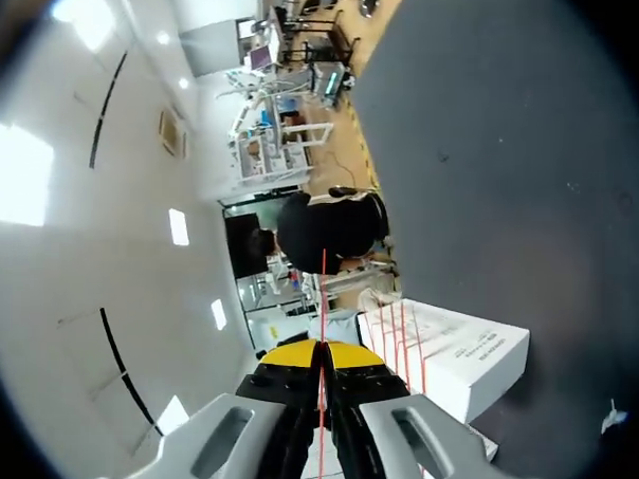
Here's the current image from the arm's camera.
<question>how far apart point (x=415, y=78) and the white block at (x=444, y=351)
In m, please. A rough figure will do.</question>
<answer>It's about 0.4 metres.</answer>
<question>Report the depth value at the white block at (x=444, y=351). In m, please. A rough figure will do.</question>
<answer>Its depth is about 0.2 metres.</answer>
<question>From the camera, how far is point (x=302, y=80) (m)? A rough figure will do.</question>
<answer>I'd estimate 2.1 metres.</answer>
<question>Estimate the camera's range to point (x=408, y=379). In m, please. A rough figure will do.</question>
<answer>About 0.2 metres from the camera.</answer>
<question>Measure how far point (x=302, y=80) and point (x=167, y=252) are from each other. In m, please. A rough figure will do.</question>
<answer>Straight line: 2.9 metres.</answer>
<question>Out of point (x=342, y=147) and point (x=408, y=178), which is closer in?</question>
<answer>Point (x=408, y=178) is the nearer one.</answer>
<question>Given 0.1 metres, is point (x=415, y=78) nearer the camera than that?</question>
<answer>no</answer>
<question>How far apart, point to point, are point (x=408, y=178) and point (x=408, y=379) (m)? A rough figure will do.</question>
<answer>roughly 0.3 metres</answer>
